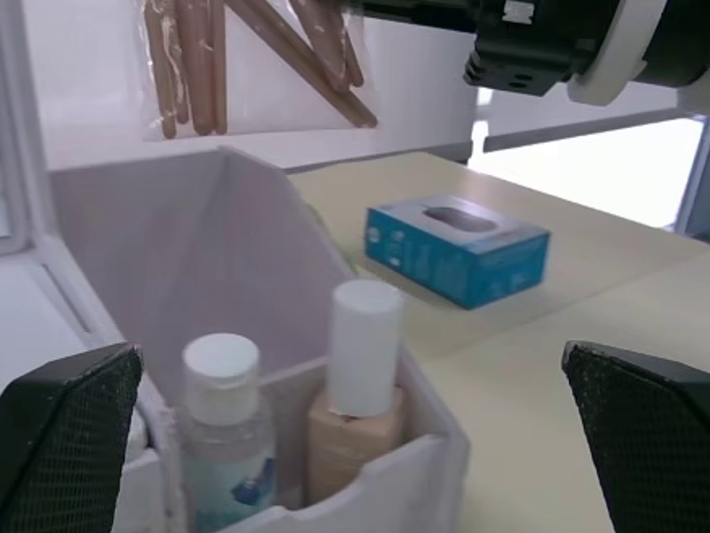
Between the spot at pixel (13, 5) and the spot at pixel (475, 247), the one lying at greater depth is the spot at pixel (475, 247).
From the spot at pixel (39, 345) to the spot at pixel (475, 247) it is 336 millimetres.
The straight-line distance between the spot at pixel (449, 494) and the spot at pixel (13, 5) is 232 millimetres.
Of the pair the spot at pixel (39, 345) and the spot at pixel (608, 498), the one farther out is the spot at pixel (39, 345).
